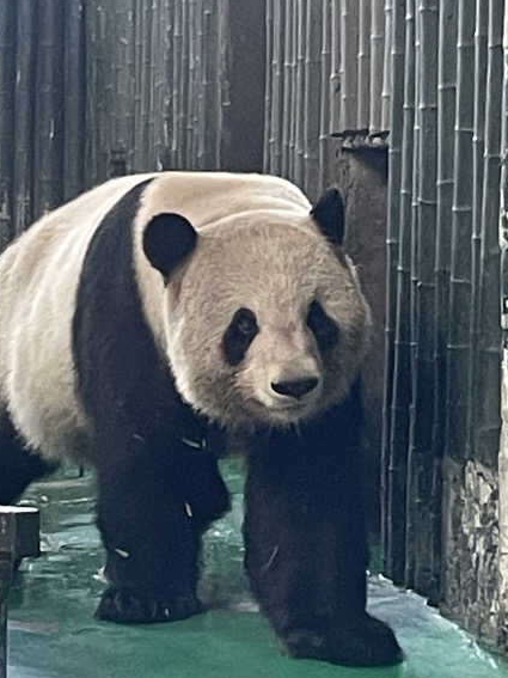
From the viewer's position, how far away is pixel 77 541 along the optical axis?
6.11 metres

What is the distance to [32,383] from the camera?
17.6 feet

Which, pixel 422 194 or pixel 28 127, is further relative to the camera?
pixel 28 127

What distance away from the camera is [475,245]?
4861mm

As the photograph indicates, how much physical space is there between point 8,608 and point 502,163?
5.63ft

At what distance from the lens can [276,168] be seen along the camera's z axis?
22.9 feet

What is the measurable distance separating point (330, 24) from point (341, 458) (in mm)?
1933

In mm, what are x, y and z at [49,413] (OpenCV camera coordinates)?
(-532, 193, 5336)

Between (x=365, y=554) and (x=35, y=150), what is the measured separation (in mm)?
5386

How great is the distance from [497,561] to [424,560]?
0.55 metres

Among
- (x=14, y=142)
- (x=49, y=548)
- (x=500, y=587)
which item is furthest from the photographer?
(x=14, y=142)

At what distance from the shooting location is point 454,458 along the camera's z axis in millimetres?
5036

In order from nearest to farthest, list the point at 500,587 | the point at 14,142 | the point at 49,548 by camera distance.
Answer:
the point at 500,587 < the point at 49,548 < the point at 14,142

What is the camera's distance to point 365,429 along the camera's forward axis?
643 centimetres

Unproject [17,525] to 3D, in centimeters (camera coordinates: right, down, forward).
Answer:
(-46, 36, 396)

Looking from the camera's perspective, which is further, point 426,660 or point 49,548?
point 49,548

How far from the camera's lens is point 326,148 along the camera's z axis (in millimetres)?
6457

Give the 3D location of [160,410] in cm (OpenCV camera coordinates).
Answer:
(-23, 17, 497)

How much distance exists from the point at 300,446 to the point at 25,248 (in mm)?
1250

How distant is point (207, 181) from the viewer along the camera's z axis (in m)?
5.26

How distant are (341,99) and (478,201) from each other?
1.47m

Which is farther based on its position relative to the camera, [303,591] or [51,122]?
[51,122]

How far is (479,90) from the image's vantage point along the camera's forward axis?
480 centimetres
